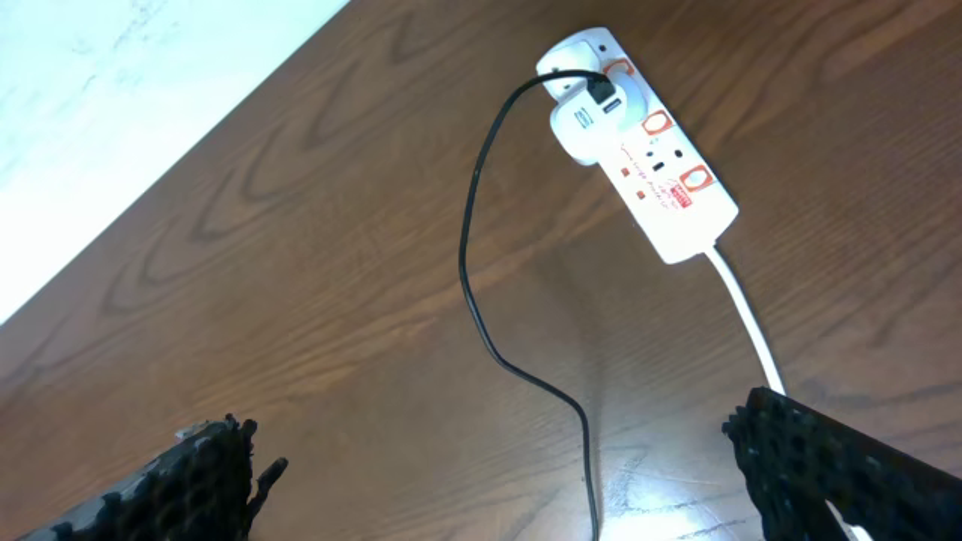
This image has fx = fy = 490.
end effector lateral offset to the white adapter near 617,128:
right: 103 millimeters
camera depth of the white adapter near 617,128:
363 millimeters
the white adapter near 617,128 vertical offset from gripper line, gripper frame:
up: 15 millimeters
